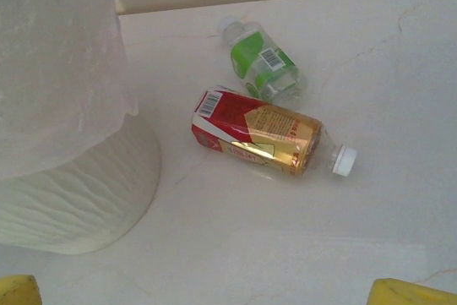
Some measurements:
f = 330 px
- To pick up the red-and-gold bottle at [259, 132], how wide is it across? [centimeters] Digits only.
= 6.4
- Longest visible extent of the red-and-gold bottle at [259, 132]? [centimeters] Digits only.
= 18.0
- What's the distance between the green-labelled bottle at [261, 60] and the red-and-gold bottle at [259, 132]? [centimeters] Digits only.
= 10.2
